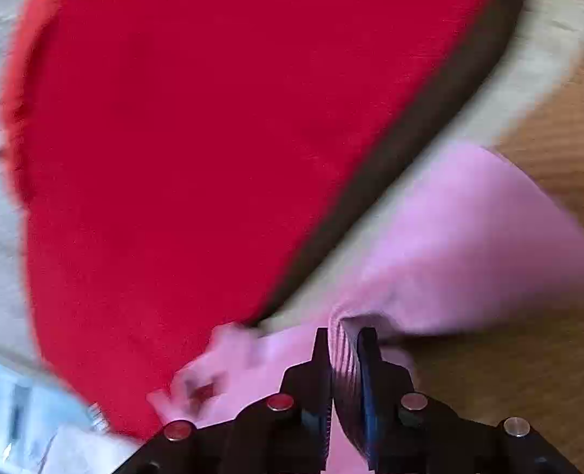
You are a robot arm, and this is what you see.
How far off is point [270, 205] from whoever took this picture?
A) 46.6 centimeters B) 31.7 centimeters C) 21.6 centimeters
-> B)
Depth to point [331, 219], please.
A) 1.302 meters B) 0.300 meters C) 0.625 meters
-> B)
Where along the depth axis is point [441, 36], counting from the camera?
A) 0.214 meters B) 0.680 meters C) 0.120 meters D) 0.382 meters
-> A)
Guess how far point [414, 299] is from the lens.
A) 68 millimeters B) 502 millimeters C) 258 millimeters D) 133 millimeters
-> D)
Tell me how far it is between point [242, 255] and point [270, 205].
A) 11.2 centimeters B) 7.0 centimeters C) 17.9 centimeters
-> B)
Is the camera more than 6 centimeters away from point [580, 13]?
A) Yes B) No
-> A)
